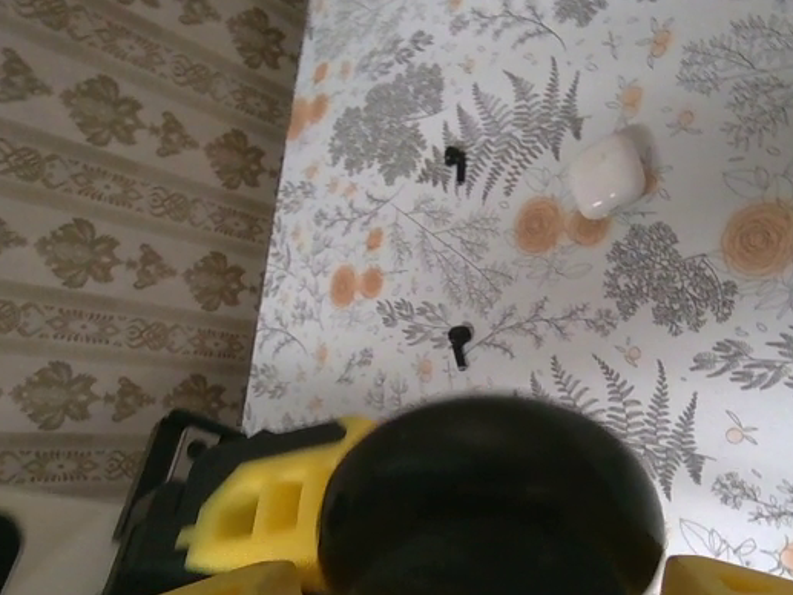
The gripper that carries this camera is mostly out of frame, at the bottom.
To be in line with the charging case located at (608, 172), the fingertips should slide 0.08 metres right.
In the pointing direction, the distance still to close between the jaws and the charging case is 0.30 metres.
